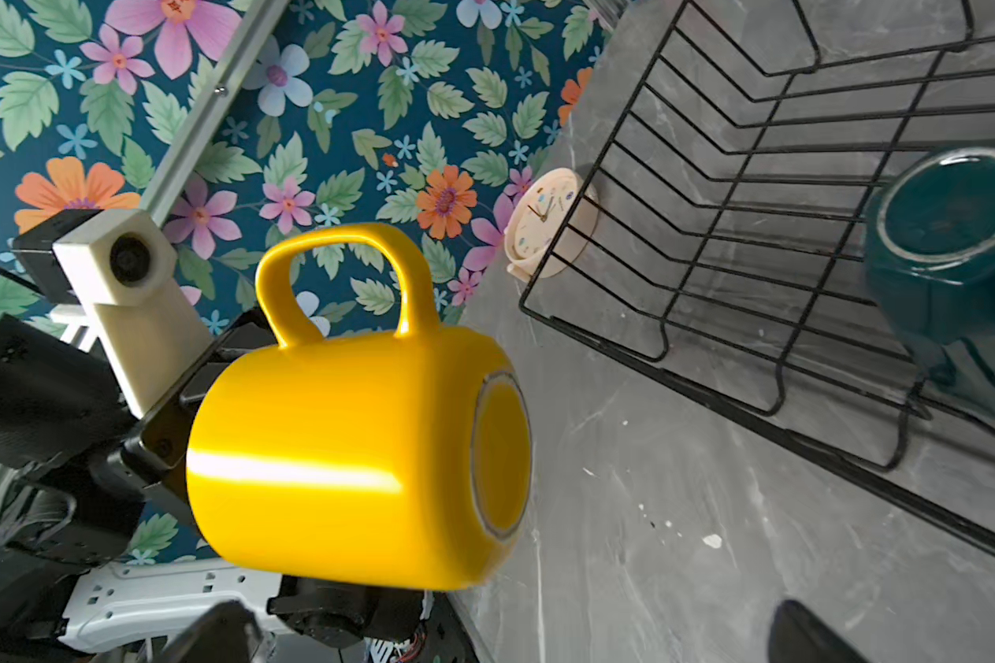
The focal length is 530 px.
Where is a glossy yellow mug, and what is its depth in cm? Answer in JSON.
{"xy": [359, 444], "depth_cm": 15.2}
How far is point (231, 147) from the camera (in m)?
0.66
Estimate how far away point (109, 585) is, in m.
0.42
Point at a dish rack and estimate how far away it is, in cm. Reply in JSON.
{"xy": [837, 60], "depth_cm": 44.7}
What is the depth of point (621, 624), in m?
0.38
